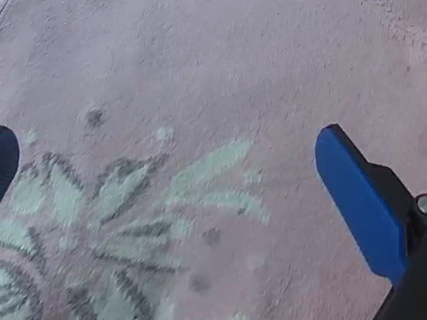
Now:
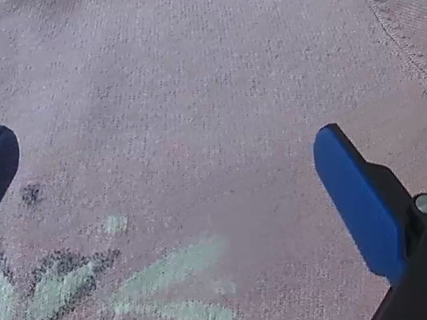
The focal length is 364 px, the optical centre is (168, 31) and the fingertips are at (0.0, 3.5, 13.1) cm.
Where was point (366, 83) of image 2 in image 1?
[347, 30]
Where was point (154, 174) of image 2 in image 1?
[191, 96]
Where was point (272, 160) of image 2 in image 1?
[280, 83]
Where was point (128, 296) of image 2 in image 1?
[176, 190]
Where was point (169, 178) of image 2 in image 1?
[203, 98]
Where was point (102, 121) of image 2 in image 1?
[149, 62]
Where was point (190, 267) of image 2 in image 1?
[224, 163]
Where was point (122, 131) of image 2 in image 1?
[165, 68]
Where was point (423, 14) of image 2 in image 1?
out of view
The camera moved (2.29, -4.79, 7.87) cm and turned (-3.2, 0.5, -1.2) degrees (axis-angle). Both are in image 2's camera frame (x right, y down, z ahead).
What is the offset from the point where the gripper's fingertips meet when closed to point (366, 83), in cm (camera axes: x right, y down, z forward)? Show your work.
In image 1: (347, 30)
Lens distortion: too large to triangulate
Depth by eye ≈ 21.1 cm
Right of the camera ≈ 13.0 cm
Down from the camera ≈ 3.5 cm
Offset = (right, down, depth) − fingertips = (13.0, 3.5, 21.1) − (0.0, 3.5, 13.1) = (13.0, 0.0, 8.0) cm
Between the fingers? no
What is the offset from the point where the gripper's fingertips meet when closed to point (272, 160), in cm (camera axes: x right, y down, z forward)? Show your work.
In image 1: (280, 83)
Lens distortion: too large to triangulate
Depth by eye ≈ 19.6 cm
Right of the camera ≈ 6.1 cm
Down from the camera ≈ 7.6 cm
Offset = (right, down, depth) − fingertips = (6.1, 7.6, 19.6) − (0.0, 3.5, 13.1) = (6.1, 4.1, 6.5) cm
Between the fingers? no
